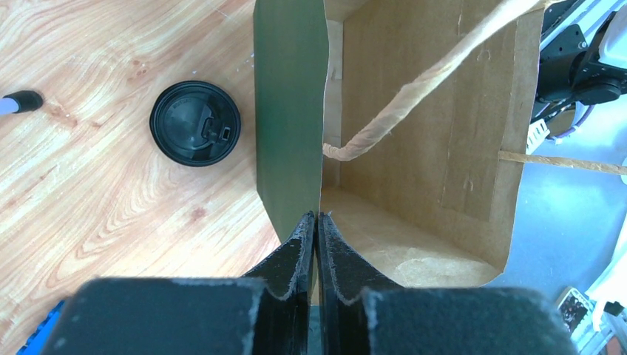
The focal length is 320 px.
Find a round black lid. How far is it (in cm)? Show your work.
Location: (194, 116)
Endpoints: (179, 163), (211, 84)
Size in the image = √((211 − 179)² + (163 − 84)²) = 85 px
True size ≈ 9.1 cm
Distance from the camera = focal length × true size / size in the image = 320 × 9.1 / 85 = 34.3 cm
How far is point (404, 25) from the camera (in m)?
0.271
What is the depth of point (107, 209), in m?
0.350
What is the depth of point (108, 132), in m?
0.340
